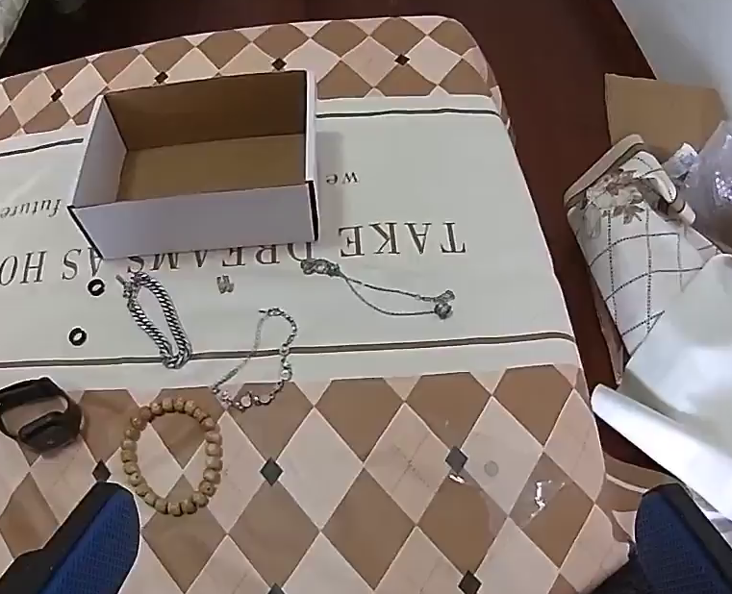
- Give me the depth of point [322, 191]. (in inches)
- 18.7 in.
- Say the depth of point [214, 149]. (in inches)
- About 19.5 in from the camera.
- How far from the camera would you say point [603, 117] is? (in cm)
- Close to 115.0 cm.
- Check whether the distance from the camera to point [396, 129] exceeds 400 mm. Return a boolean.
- true
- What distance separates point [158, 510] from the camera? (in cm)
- Its depth is about 35.5 cm.
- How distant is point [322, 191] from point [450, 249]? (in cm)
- 11.4 cm
